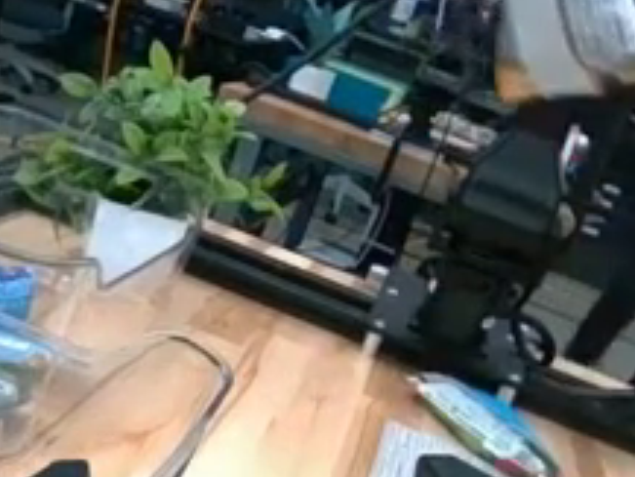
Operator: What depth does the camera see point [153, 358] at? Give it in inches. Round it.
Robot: In camera coordinates, point [153, 358] has a depth of 23 in.
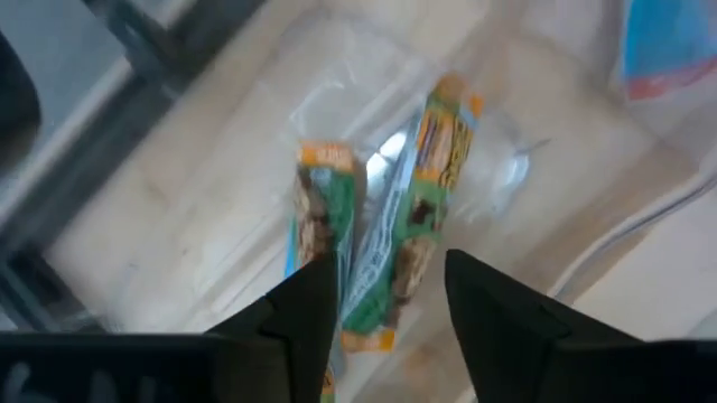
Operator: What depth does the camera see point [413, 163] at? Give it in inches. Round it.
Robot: In camera coordinates, point [413, 163] has a depth of 6 in.
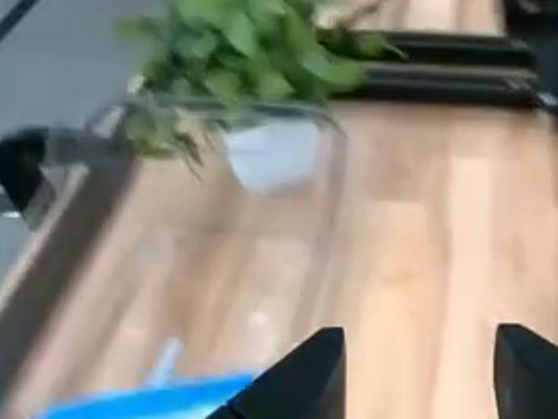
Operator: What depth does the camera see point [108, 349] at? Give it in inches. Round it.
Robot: In camera coordinates, point [108, 349] has a depth of 15 in.
